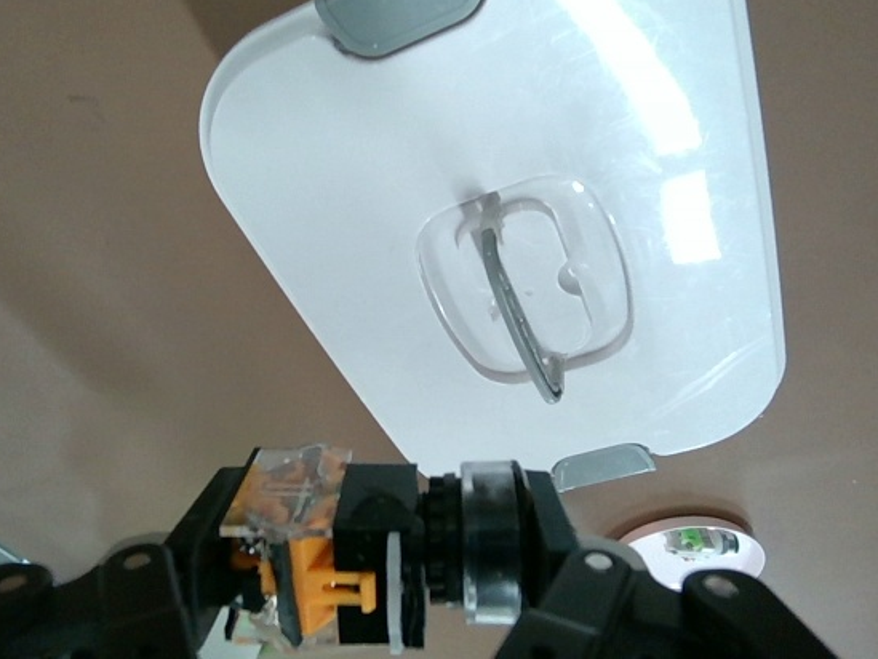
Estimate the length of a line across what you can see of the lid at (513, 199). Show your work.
Actual span ≈ 23.7 cm
Opposite edges: (262, 259), (764, 141)
Span in pixels = √((764 - 262)² + (259 - 141)²) = 516 px
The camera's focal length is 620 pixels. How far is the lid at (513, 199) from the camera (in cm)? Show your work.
Depth = focal length · actual span / span in pixels = 620 · 23.7 / 516 = 28.5 cm
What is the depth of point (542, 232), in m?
0.297
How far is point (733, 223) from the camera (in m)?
0.289
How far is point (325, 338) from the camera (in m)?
0.343
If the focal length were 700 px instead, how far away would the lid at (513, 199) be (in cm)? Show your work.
Depth = focal length · actual span / span in pixels = 700 · 23.7 / 516 = 32.2 cm
